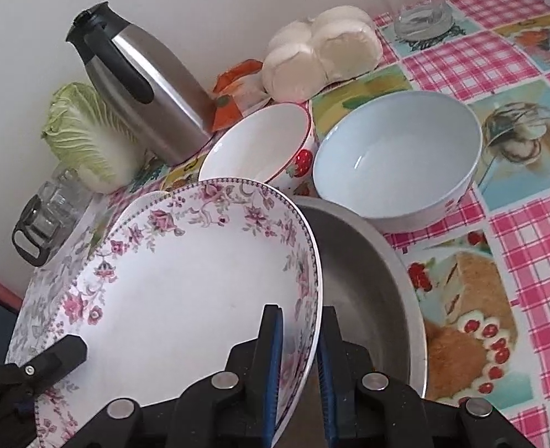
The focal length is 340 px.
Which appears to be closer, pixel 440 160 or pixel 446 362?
pixel 446 362

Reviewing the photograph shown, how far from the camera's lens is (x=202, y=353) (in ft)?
0.49

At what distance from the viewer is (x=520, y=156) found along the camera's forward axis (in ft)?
0.65

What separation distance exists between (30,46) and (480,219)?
2.681 ft

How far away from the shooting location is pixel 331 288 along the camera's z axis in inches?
7.74

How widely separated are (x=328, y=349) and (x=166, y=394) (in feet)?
0.34

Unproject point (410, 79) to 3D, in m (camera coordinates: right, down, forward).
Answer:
(0.140, -0.151, 0.311)

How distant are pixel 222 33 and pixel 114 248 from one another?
18.68 inches

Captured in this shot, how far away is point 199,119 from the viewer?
472mm

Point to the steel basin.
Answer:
(366, 317)

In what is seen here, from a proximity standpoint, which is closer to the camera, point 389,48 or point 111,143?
point 389,48

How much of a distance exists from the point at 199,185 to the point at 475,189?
18.6 cm

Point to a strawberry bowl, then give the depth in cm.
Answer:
[261, 145], 31.2 cm

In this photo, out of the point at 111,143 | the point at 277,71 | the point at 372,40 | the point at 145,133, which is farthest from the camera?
the point at 111,143

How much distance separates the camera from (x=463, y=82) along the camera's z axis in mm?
268

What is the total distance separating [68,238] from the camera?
615 millimetres

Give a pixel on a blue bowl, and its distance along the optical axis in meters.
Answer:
[399, 156], 0.230 meters

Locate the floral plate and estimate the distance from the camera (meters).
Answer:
(178,295), 0.179 meters

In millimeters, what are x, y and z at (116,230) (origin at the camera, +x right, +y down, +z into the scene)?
(-103, 4, 204)

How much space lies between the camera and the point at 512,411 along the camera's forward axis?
0.401 feet

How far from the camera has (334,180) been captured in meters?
0.23
